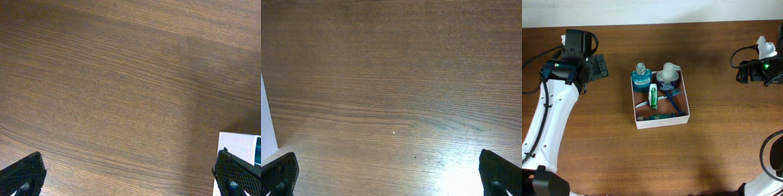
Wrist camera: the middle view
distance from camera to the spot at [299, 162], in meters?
0.292 m
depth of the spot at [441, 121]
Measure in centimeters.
25.5 cm
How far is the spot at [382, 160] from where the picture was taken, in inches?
10.9 in
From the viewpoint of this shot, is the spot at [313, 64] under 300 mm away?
yes
